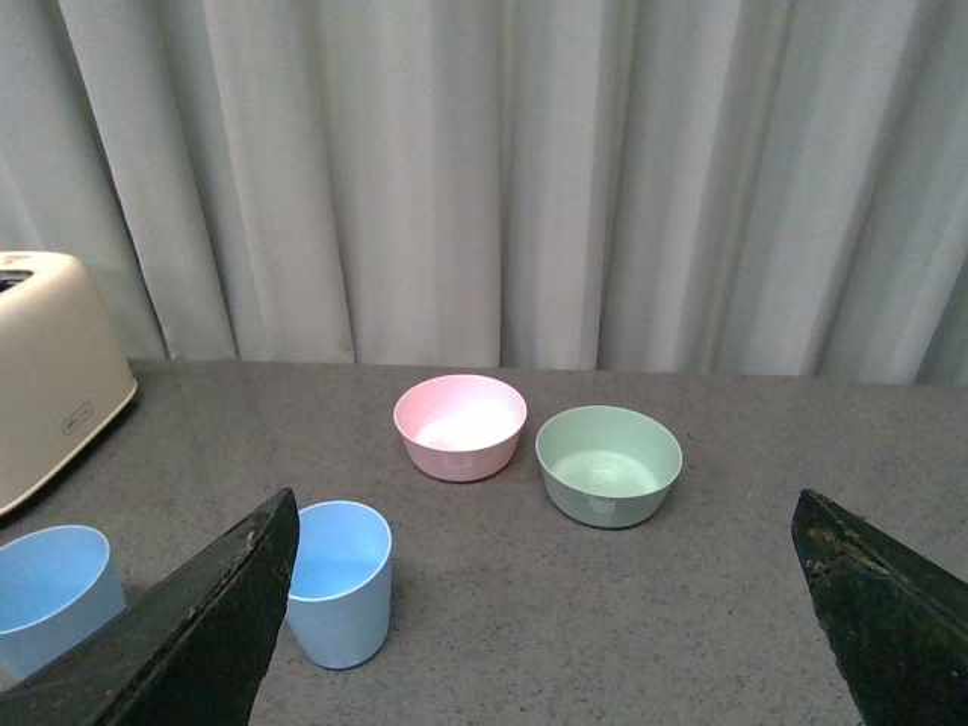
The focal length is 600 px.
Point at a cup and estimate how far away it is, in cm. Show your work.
Pixel: (338, 616)
Edge pixels: (333, 668), (348, 501)
Apparent size = sqrt((348 - 333)**2 + (668 - 501)**2) = 168 px
True size ~ 10.1 cm
Depth = focal length * true size / apparent size = 600 * 10.1 / 168 = 36.1 cm
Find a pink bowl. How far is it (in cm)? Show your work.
Pixel: (459, 422)
Edge pixels: (398, 428), (521, 428)
Apparent size = 521 - 398 = 123 px
True size ~ 11.3 cm
Depth = focal length * true size / apparent size = 600 * 11.3 / 123 = 55.1 cm
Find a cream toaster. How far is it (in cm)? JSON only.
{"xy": [68, 381], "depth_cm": 54.3}
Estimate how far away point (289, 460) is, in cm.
56.3
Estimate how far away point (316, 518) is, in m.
0.394
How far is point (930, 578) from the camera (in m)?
0.076
